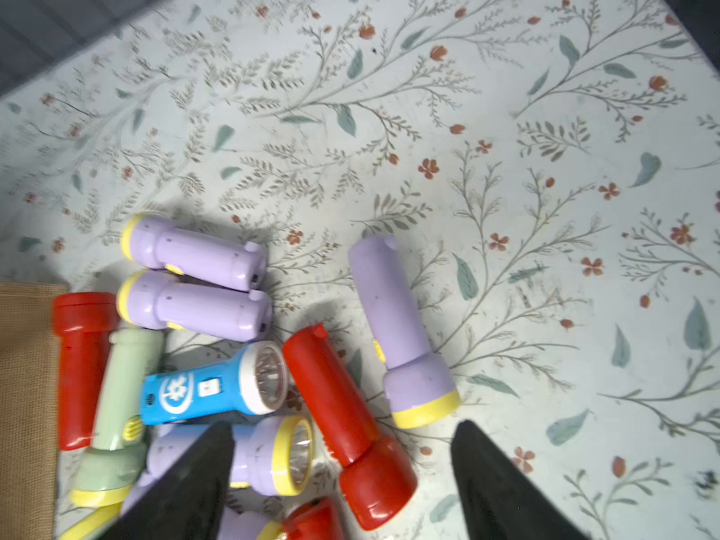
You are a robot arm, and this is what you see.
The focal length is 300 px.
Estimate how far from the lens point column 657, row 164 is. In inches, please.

9.0 in

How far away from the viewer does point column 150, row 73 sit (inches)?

13.5 in

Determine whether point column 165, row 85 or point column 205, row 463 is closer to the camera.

Point column 205, row 463

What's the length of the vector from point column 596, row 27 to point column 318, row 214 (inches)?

10.7 in

